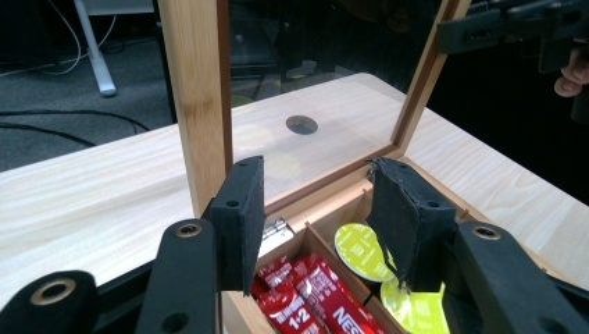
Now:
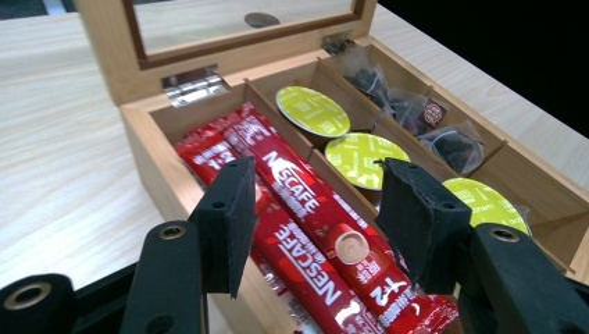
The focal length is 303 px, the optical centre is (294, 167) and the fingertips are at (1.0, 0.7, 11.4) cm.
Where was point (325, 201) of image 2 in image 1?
out of view
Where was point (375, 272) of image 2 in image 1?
out of view
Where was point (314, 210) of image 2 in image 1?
out of view
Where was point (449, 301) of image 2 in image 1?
out of view
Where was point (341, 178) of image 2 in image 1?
[398, 328]
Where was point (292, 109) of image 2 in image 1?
[349, 255]
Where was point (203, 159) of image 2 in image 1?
[284, 317]
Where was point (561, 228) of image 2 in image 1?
out of view
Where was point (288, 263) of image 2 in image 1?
out of view
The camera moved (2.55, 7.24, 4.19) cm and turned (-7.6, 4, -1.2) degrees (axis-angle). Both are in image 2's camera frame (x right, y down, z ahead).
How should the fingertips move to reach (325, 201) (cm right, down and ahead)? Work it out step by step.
Same point in image 1: out of view, so can't triangulate
Estimated depth ≈ 14.9 cm
Right of the camera = (x - centre x) * depth / focal length = (325 - 294) * 14.9 / 303 = 1.5 cm
Down from the camera = (y - centre y) * depth / focal length = (201 - 167) * 14.9 / 303 = 1.7 cm
Offset = (right, down, depth) - fingertips = (1.5, 1.7, 14.9) - (1.0, 0.7, 11.4) = (0.5, 1.0, 3.5) cm
Is that point where the fingertips would close? no
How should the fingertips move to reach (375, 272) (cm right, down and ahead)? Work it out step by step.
Same point in image 1: out of view, so can't triangulate
Estimated depth ≈ 13.2 cm
Right of the camera = (x - centre x) * depth / focal length = (375 - 294) * 13.2 / 303 = 3.5 cm
Down from the camera = (y - centre y) * depth / focal length = (272 - 167) * 13.2 / 303 = 4.6 cm
Offset = (right, down, depth) - fingertips = (3.5, 4.6, 13.2) - (1.0, 0.7, 11.4) = (2.5, 3.9, 1.8) cm
Is that point where the fingertips would close? no
